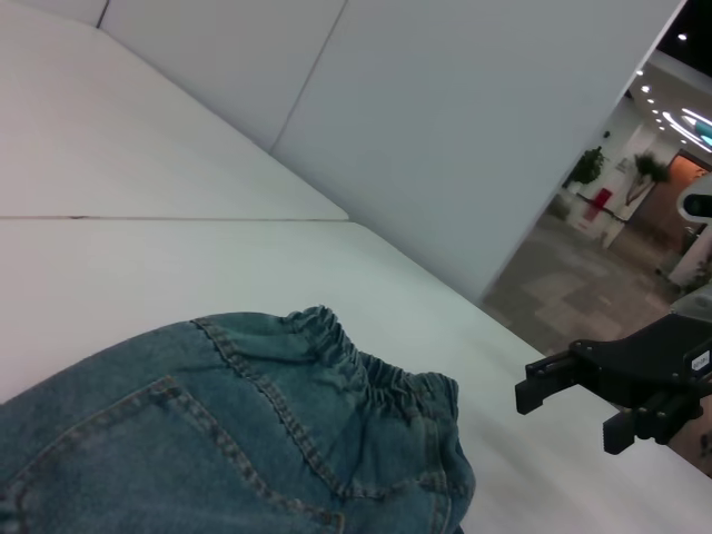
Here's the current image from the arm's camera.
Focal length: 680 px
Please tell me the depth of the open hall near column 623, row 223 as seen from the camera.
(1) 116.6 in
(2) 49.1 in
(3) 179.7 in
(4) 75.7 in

3

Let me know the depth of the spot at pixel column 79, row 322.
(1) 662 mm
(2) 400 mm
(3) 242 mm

2

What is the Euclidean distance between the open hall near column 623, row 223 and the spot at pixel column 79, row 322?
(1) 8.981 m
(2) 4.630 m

2

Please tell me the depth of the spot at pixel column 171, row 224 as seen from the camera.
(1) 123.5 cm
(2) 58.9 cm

2

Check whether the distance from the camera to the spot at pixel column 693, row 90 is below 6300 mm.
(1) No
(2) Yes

2

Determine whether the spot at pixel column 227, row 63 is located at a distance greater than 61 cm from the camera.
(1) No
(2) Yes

2

